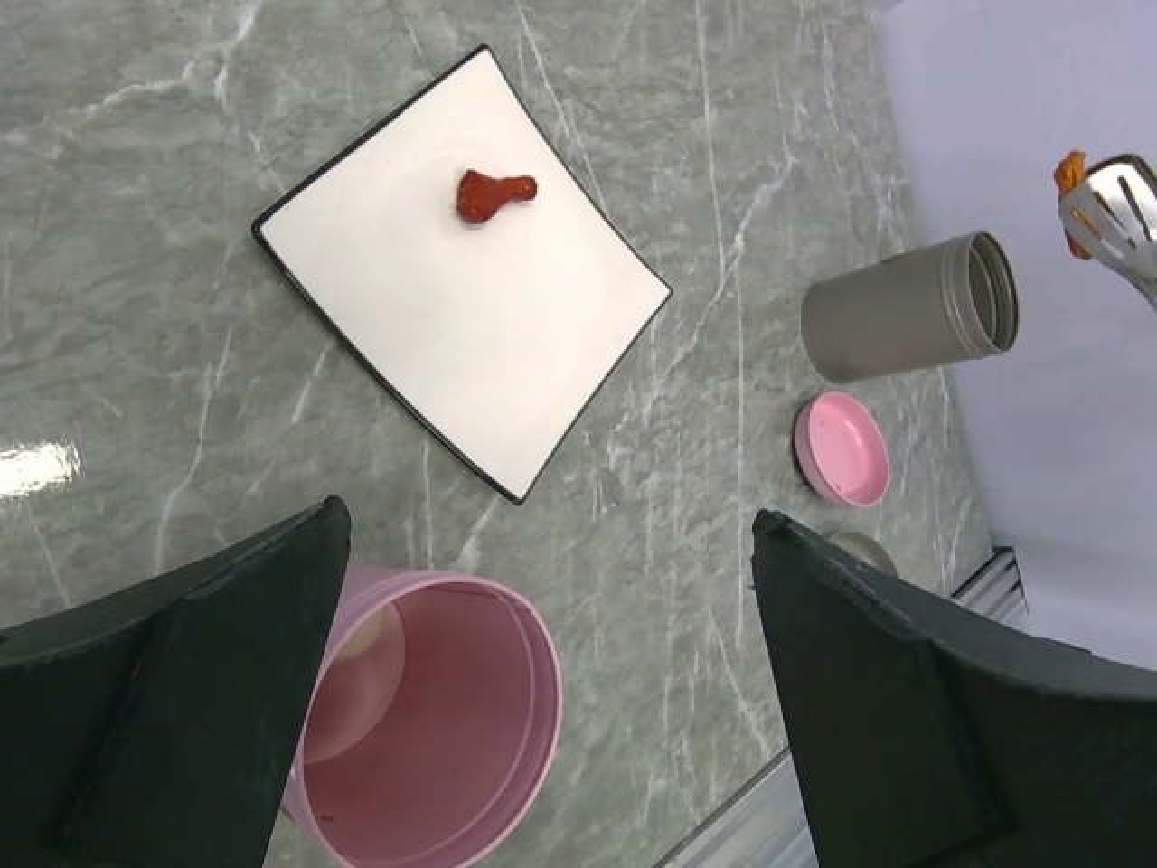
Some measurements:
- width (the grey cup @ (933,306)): 0.102m
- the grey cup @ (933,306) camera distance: 0.585m
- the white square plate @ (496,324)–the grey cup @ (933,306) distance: 0.374m
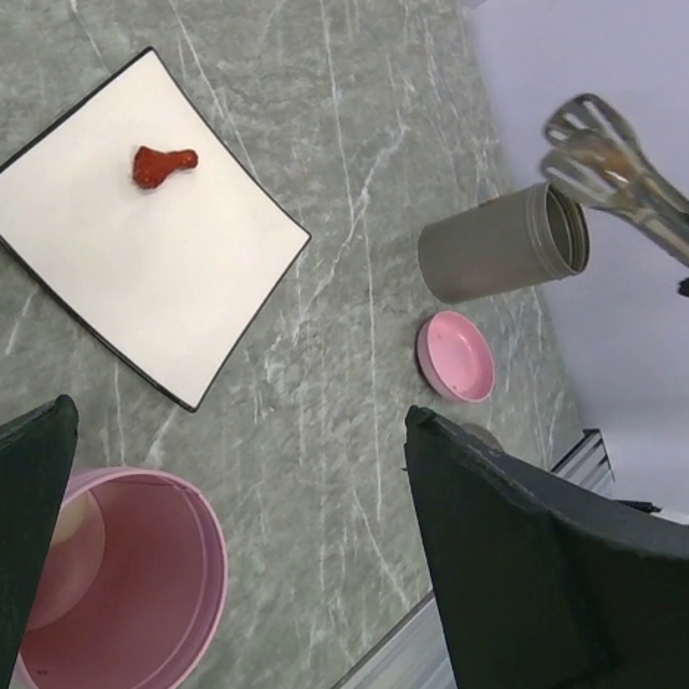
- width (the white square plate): 0.214m
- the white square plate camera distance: 0.458m
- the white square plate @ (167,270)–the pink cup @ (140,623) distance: 0.257m
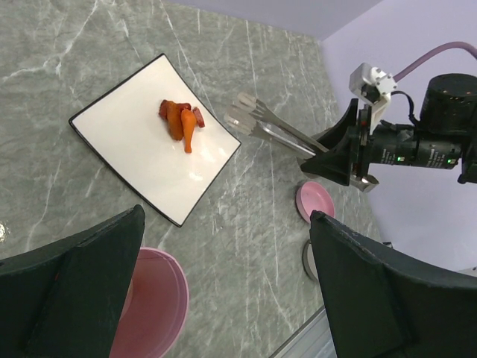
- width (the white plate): 0.213m
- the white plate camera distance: 0.434m
